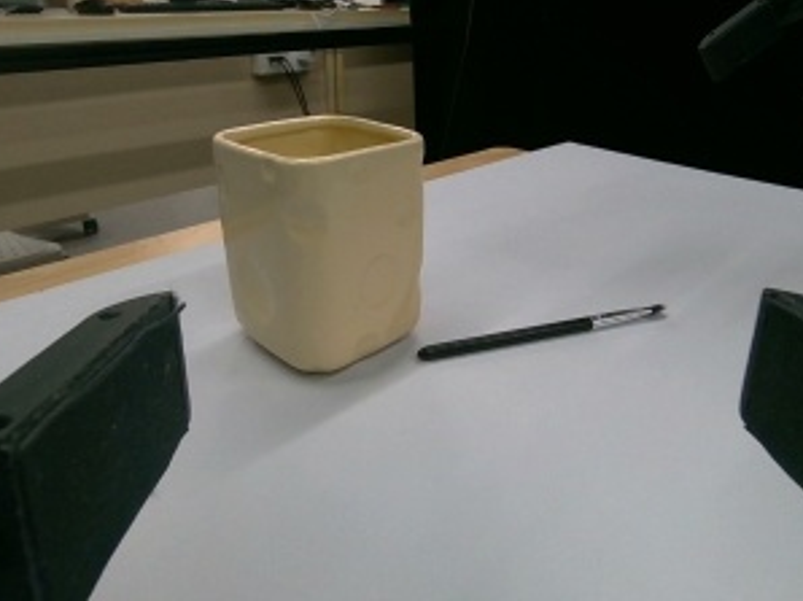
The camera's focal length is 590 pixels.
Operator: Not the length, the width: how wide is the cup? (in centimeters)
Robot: 9.7 cm.
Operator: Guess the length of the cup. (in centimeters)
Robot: 13.8 cm.
